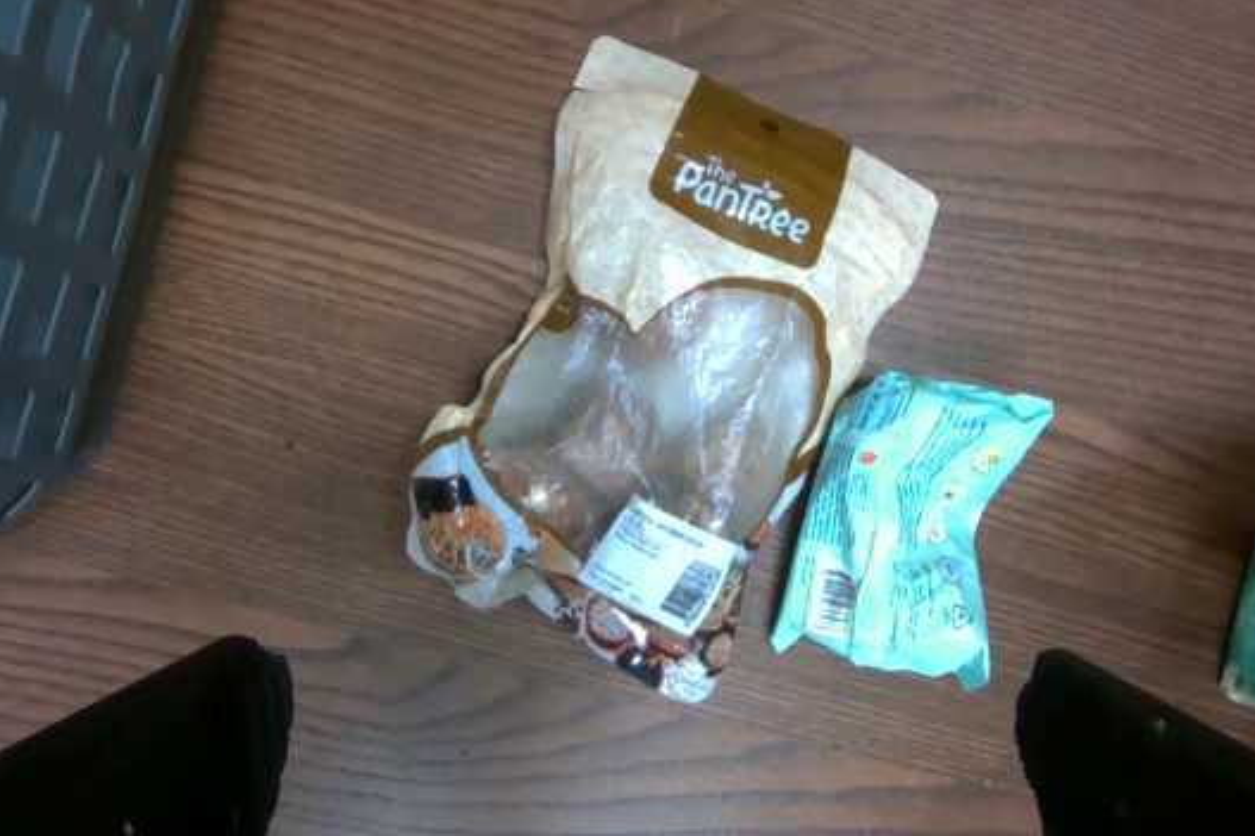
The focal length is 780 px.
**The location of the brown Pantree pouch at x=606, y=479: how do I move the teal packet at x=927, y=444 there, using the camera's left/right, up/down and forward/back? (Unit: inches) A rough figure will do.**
5 left / 0 down / 0 back

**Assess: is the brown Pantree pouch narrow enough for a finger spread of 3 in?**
no

